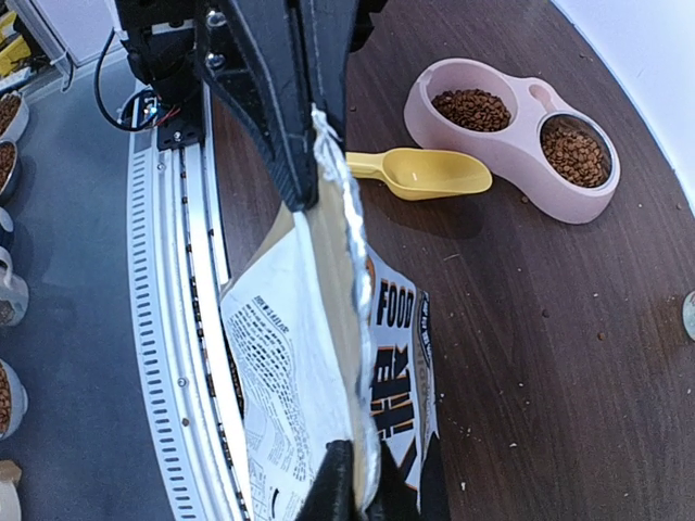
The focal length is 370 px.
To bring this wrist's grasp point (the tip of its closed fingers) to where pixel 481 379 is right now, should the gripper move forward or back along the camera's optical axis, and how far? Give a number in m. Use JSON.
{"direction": "forward", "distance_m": 0.265}

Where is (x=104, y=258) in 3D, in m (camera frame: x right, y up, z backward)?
(-0.312, -0.001, -0.392)

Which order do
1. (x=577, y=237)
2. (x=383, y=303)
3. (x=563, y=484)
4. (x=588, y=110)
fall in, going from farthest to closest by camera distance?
(x=588, y=110) → (x=577, y=237) → (x=563, y=484) → (x=383, y=303)

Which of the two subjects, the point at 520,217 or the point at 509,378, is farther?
the point at 520,217

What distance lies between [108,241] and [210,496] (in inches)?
12.94

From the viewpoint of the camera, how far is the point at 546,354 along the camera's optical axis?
14.33 inches

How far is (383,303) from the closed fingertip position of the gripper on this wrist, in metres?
0.067

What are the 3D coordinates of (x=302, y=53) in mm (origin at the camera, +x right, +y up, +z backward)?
(-13, 52, -84)

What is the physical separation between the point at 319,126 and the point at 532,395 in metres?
0.381

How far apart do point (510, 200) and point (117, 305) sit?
49.2 cm

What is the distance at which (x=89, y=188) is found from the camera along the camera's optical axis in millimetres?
424

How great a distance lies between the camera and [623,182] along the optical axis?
1.436 feet

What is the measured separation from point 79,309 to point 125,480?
214mm

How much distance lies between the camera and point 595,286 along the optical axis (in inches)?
15.30

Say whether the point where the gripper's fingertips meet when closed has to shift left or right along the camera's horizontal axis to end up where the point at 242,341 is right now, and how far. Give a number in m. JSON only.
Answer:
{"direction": "left", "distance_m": 0.056}

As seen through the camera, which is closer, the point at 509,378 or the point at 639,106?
the point at 509,378

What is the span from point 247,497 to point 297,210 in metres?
0.354

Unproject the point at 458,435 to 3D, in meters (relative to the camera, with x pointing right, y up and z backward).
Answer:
(0.109, -0.183, -0.338)

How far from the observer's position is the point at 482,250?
15.82 inches

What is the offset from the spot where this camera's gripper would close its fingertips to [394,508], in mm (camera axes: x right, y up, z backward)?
(7, 6, 32)

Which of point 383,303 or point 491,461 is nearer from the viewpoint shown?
point 383,303

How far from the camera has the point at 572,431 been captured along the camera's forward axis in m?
0.335

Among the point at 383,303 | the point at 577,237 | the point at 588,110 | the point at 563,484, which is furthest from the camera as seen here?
the point at 588,110

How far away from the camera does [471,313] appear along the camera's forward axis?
379mm

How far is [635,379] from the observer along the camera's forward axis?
35.1cm

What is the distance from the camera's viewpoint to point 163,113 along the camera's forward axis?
448 millimetres

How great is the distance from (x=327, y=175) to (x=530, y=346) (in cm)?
36.6
